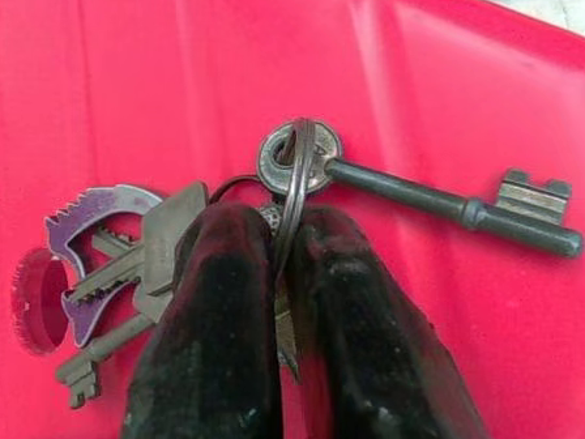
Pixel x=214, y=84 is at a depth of 5.4 inches.
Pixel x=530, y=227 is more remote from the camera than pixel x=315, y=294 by 0.9 inches.
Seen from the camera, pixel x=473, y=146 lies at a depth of 4.0 inches.
